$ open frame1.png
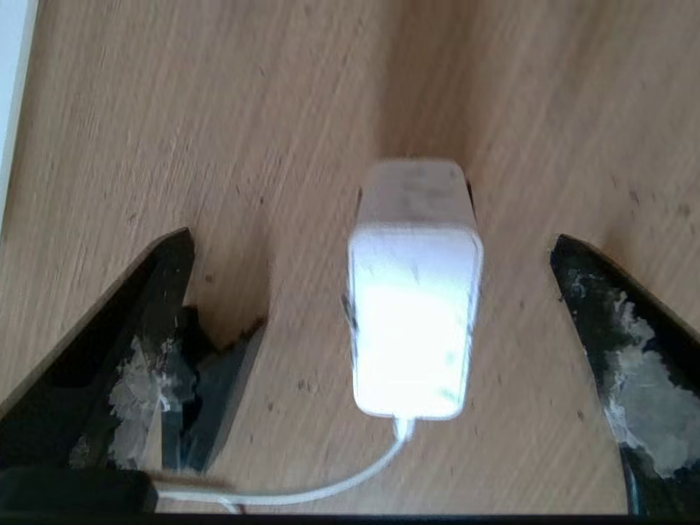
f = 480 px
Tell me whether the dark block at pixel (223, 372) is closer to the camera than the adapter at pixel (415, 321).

nope

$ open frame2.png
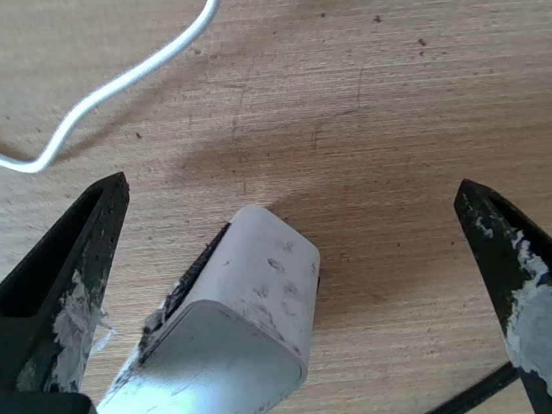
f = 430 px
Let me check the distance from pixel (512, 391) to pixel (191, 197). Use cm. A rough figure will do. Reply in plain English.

Pixel (191, 197) lies at a distance from pixel (512, 391) of about 13 centimeters.

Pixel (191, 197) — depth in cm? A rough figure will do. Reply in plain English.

In camera coordinates, pixel (191, 197) has a depth of 14 centimeters.

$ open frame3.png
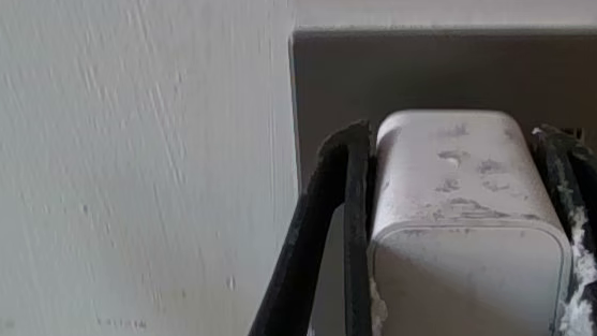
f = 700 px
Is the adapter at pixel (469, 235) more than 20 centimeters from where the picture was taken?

nope

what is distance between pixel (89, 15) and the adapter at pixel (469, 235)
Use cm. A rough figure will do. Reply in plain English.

The 3D distance between pixel (89, 15) and the adapter at pixel (469, 235) comes to 10 centimeters.

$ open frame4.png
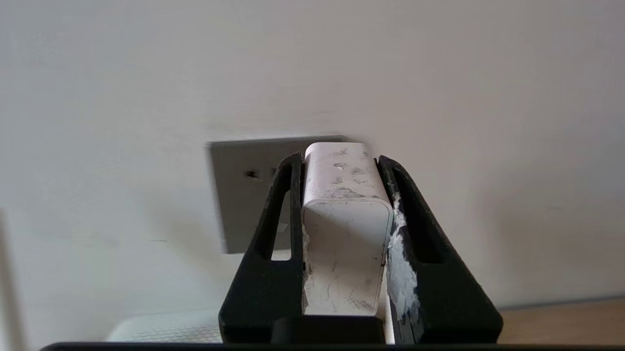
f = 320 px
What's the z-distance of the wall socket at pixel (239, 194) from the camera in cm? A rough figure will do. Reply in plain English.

In camera coordinates, the wall socket at pixel (239, 194) has a depth of 22 centimeters.

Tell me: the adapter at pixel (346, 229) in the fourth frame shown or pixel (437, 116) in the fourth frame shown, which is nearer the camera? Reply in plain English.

In the depth comparison of the adapter at pixel (346, 229) in the fourth frame shown and pixel (437, 116) in the fourth frame shown, the closer one is the adapter at pixel (346, 229) in the fourth frame shown.

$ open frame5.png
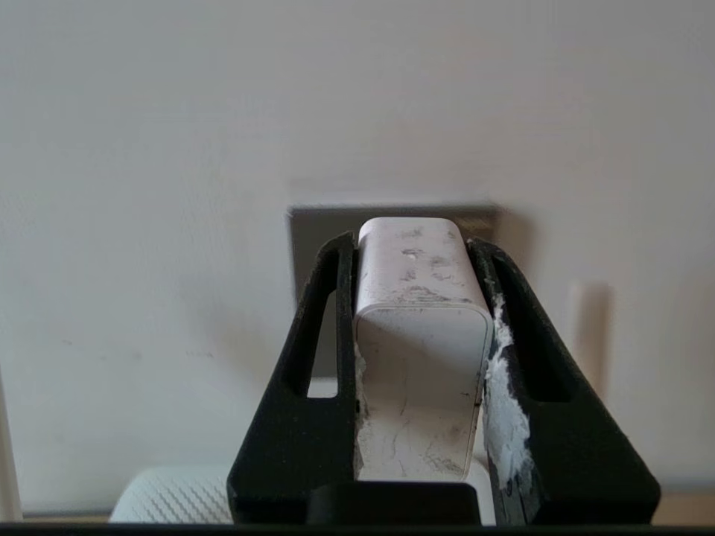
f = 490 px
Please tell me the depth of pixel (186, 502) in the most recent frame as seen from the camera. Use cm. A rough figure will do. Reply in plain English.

The camera is separated from pixel (186, 502) in the most recent frame by 26 centimeters.

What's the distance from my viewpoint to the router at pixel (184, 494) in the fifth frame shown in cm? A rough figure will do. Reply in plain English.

The estimated depth of the router at pixel (184, 494) in the fifth frame shown from the camera is 26 centimeters.

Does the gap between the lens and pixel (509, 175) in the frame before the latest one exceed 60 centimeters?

nope

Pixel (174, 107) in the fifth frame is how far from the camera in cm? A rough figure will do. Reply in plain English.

The range from the camera to pixel (174, 107) in the fifth frame is 19 centimeters.

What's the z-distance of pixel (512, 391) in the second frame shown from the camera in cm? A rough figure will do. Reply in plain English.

The distance between the lens and pixel (512, 391) in the second frame shown is 16 centimeters.

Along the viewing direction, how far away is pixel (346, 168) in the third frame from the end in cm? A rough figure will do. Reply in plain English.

The z-distance from the camera to pixel (346, 168) in the third frame from the end is 11 centimeters.

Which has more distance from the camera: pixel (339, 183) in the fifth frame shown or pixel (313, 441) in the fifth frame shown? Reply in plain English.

Ranking pixel (313, 441) in the fifth frame shown and pixel (339, 183) in the fifth frame shown by depth, the farther comes out as pixel (339, 183) in the fifth frame shown.

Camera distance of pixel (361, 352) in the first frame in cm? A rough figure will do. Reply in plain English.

Pixel (361, 352) in the first frame lies at roughly 12 centimeters from the camera.

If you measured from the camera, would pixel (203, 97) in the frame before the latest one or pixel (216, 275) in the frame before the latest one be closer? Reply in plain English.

Between pixel (203, 97) in the frame before the latest one and pixel (216, 275) in the frame before the latest one, the one more in the foreground is pixel (203, 97) in the frame before the latest one.

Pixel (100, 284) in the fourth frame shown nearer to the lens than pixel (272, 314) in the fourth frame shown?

nope

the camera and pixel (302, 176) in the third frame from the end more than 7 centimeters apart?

yep

